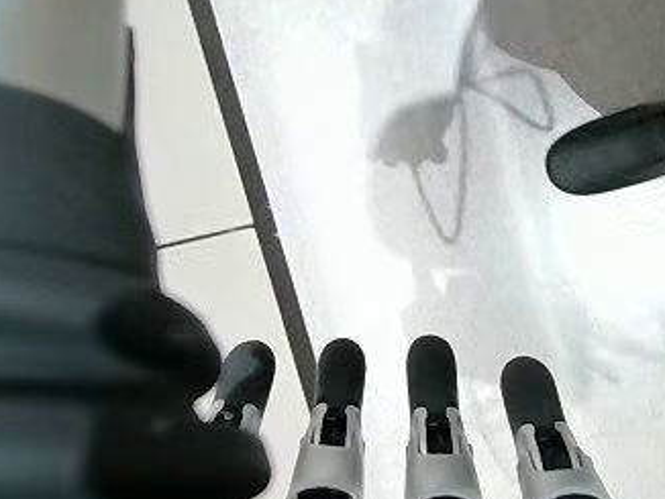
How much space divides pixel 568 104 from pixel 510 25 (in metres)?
0.086

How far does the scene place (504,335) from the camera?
0.586 metres

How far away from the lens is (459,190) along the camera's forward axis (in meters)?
0.581

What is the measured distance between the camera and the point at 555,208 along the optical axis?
0.560 metres

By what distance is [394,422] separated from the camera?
2.057 ft

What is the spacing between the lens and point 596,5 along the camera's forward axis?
21.18 inches

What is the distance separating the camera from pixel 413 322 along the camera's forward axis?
608 millimetres

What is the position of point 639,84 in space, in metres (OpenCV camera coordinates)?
(0.262, -0.141, 0.535)

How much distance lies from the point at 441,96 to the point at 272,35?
0.568 ft

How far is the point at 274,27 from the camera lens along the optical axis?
610 mm

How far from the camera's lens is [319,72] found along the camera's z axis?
0.603 meters

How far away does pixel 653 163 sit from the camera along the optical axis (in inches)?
20.95

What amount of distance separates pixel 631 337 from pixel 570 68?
9.53 inches

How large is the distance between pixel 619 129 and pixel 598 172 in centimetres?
3.9

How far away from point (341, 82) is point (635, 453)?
1.400ft

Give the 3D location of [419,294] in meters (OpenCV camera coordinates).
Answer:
(0.083, 0.043, 0.602)

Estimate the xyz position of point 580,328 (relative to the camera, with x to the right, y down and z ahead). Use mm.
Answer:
(223, 71, 567)
